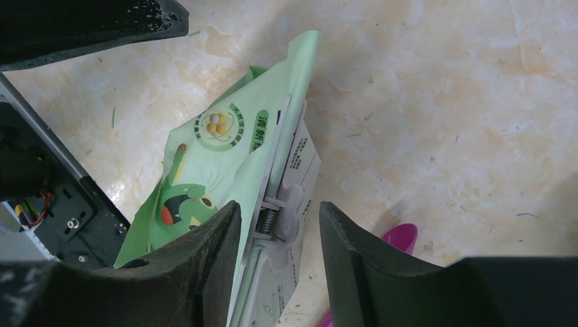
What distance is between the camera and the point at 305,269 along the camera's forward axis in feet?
1.132

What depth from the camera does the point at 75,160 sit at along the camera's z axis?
1.280ft

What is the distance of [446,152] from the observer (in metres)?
0.303

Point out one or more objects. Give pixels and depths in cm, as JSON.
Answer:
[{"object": "grey clip", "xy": [290, 208], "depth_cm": 16.7}]

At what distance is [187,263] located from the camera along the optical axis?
0.236ft

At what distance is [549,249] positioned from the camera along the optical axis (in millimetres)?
295

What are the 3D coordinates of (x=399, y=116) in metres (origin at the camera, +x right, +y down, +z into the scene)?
(0.115, -0.052, 0.307)

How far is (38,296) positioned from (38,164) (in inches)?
17.89

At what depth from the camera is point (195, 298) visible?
76 millimetres

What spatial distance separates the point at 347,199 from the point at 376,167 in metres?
0.047

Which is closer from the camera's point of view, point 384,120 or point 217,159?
point 217,159

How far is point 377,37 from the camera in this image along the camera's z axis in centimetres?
30.2

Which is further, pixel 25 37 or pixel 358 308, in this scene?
pixel 25 37

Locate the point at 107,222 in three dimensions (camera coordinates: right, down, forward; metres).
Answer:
(-0.241, 0.075, 0.388)

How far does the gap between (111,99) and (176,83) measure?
9.2 cm

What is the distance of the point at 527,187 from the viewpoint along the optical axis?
29.2 cm

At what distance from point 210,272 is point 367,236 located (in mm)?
51
